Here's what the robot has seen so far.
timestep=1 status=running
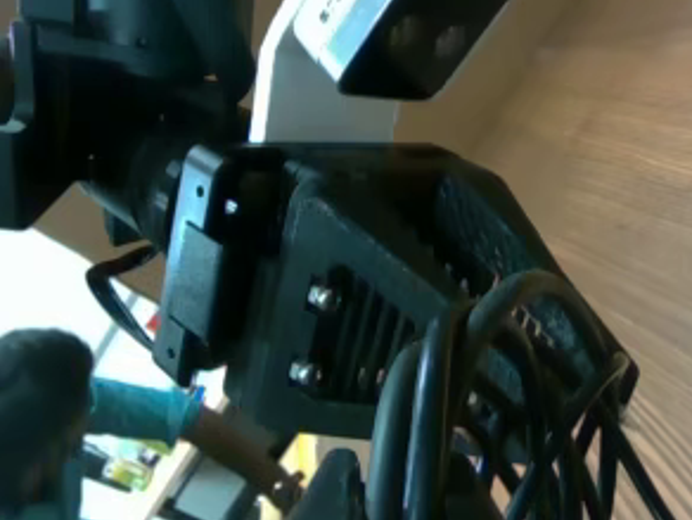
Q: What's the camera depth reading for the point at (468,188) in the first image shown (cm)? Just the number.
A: 21.5
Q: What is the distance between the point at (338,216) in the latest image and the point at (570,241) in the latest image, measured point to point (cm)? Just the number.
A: 43.9
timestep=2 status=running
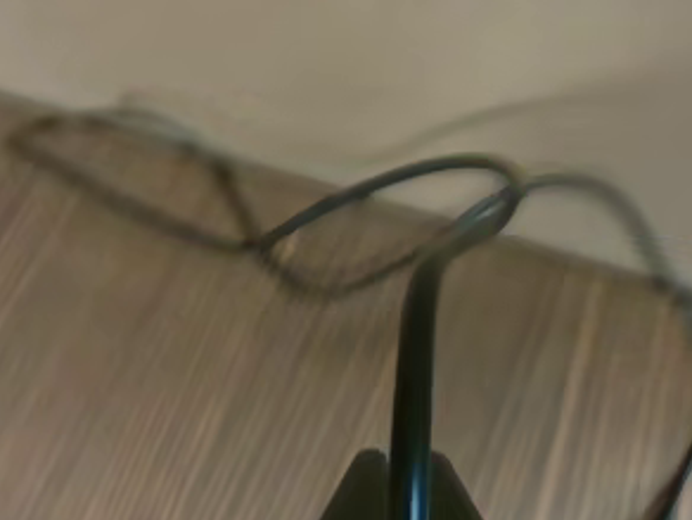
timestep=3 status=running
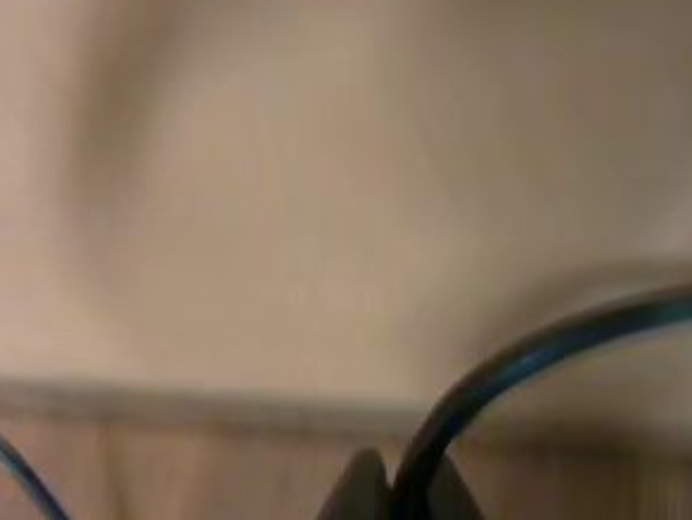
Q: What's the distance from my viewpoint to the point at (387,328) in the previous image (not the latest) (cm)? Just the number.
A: 30.8
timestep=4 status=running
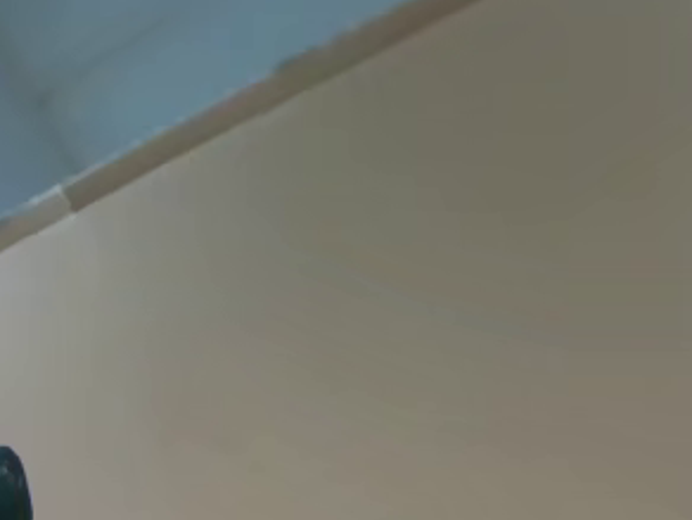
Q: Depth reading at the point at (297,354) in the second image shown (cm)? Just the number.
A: 30.8
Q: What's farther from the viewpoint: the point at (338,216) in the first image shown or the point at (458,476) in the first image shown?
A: point at (338,216) in the first image shown
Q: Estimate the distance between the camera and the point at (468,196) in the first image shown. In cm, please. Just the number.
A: 21.5
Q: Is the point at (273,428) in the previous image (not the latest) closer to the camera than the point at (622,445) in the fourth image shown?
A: Yes
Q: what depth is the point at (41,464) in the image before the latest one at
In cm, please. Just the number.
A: 19.8
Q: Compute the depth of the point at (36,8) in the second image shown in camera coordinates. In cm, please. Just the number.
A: 30.4
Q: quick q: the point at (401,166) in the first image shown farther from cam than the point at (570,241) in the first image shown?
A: No
